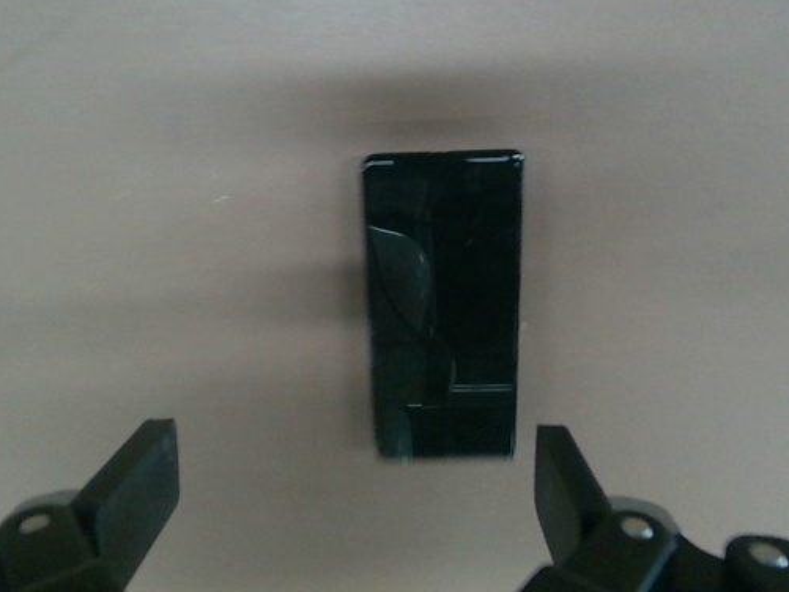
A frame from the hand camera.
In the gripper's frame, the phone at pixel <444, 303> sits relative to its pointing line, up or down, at 5mm up.
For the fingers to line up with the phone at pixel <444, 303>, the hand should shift 32mm to the right.
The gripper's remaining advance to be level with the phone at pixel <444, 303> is 123mm.
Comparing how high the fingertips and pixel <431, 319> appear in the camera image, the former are lower.
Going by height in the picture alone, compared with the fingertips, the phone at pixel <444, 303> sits higher.
